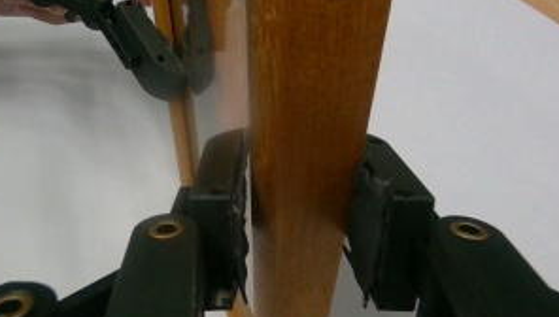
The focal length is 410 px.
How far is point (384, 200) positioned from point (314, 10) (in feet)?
0.12

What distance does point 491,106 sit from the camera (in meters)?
0.31

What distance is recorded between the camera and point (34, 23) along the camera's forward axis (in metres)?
0.35

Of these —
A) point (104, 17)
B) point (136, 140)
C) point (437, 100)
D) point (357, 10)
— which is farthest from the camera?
point (437, 100)

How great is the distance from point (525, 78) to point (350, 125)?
320 mm

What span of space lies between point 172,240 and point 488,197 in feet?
0.79

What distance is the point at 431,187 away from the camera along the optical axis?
261 mm

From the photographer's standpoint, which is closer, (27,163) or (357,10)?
(357,10)

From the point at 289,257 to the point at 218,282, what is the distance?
2.2cm

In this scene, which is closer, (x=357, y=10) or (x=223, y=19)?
(x=357, y=10)

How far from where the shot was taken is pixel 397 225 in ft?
0.25

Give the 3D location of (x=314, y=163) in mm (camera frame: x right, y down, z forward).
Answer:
(7, 1, 80)

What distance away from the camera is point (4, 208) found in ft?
0.76

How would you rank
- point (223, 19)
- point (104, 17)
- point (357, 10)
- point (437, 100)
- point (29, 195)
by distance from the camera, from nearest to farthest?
point (357, 10), point (223, 19), point (104, 17), point (29, 195), point (437, 100)

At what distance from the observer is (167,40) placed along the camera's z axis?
16.2cm

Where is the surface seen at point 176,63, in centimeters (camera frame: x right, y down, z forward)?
(-4.1, -3.8, 16.0)

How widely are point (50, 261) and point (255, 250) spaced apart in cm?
17.0

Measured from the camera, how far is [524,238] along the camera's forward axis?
0.24 m

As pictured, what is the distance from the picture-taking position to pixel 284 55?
0.216 feet

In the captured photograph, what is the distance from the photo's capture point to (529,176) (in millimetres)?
272

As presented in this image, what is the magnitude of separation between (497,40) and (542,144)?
12.0 cm

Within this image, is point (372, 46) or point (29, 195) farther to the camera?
point (29, 195)

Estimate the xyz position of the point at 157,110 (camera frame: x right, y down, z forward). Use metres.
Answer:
(-0.087, -0.035, 0.288)
